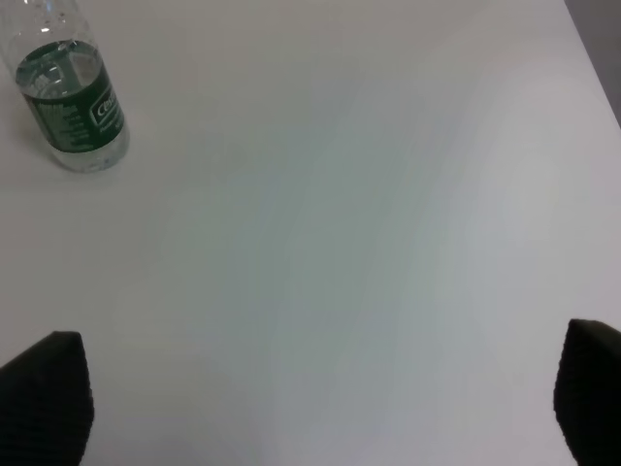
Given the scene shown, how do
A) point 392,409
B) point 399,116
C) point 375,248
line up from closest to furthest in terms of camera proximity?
point 392,409 < point 375,248 < point 399,116

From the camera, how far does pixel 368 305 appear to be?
380 mm

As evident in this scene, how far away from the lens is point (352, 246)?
1.336 feet

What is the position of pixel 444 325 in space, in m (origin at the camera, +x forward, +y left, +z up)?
(0.372, -0.087, -0.056)

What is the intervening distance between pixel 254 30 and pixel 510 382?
1.251 ft

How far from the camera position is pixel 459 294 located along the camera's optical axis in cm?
38.5

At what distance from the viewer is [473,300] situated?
0.38 m

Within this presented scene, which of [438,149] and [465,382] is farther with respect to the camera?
[438,149]

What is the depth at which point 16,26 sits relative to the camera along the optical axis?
0.36 meters

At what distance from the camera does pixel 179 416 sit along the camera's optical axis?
33.6 cm

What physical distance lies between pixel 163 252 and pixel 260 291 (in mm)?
74

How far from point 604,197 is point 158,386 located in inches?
13.40

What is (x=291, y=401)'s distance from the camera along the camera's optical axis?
342mm

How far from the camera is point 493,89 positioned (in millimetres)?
504

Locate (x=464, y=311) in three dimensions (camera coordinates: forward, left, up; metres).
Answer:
(0.378, -0.101, -0.048)

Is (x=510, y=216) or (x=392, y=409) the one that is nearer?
(x=392, y=409)

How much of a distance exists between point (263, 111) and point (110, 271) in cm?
18.4

